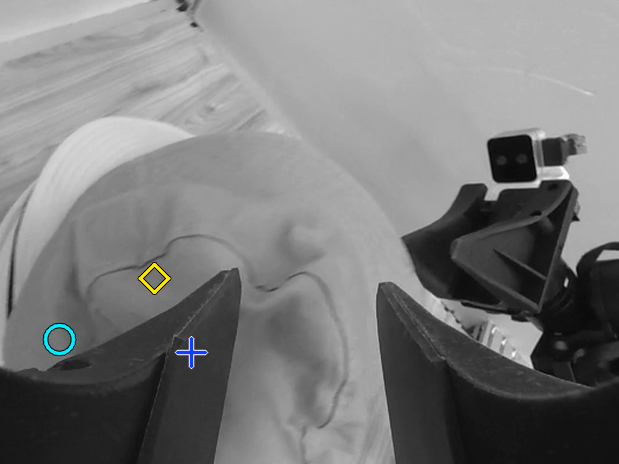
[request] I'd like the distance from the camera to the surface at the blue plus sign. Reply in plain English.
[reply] That's 3.5 inches.
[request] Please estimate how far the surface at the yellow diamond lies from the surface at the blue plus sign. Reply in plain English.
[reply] Somewhere around 4.4 inches.
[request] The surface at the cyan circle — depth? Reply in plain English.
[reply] Roughly 7.6 inches.
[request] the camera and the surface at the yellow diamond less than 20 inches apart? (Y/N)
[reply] Y
